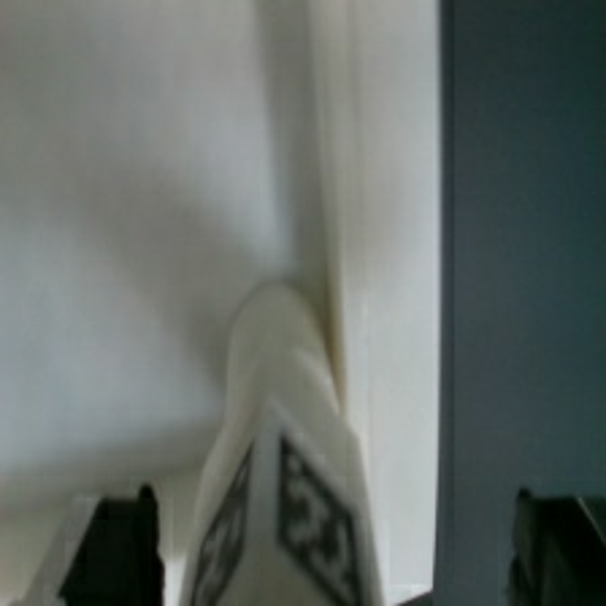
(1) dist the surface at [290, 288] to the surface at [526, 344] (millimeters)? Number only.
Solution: 92
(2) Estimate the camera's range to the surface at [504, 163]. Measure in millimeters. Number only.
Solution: 145
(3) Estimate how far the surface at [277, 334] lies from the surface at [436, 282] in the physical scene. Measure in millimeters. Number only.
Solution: 46
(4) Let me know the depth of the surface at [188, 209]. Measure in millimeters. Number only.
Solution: 132
